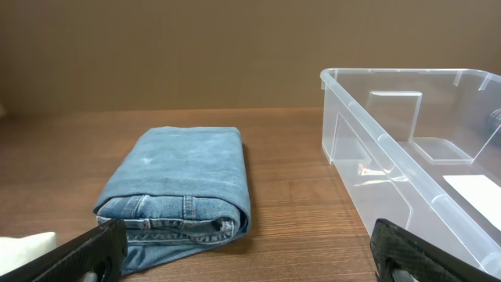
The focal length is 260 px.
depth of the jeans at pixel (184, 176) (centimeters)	31.6
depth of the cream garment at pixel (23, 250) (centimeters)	21.7
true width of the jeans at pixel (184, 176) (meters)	0.179
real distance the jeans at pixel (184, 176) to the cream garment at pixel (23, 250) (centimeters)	15.9
